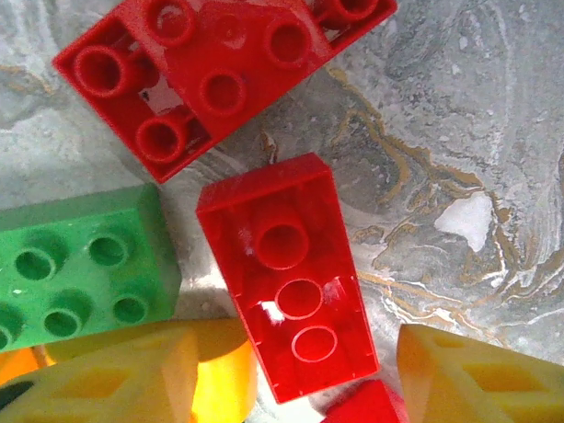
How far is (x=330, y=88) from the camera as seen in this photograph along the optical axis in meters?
0.096

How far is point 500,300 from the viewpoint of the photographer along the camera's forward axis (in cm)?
13.0

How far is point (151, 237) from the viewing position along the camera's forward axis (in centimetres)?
8.8

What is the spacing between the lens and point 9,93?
0.088 meters

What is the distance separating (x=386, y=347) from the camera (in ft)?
0.431

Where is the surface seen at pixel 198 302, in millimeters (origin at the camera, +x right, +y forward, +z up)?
(-26, 115, -29)

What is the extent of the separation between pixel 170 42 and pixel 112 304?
0.060 meters

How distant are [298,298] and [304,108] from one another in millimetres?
51

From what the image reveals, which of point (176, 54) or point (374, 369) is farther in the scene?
point (374, 369)

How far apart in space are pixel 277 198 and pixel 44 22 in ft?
0.221

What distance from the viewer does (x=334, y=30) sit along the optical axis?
82mm

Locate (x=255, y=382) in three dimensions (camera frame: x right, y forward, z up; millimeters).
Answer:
(-9, 122, -58)

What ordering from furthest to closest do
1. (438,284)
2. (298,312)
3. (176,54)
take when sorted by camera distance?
(438,284) → (298,312) → (176,54)

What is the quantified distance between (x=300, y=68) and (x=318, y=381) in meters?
0.084

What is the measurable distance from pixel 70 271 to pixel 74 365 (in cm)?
2.3

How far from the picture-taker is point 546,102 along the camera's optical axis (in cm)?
10.4

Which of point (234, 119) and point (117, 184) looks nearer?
point (234, 119)

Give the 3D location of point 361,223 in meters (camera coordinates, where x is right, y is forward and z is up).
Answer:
(0.025, 0.112, -0.004)

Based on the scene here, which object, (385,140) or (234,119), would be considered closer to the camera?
(234,119)

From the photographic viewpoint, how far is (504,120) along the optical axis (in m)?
0.105

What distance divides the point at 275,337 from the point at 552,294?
0.356 feet

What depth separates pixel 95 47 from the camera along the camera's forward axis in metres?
0.067

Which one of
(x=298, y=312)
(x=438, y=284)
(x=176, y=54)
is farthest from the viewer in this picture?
(x=438, y=284)
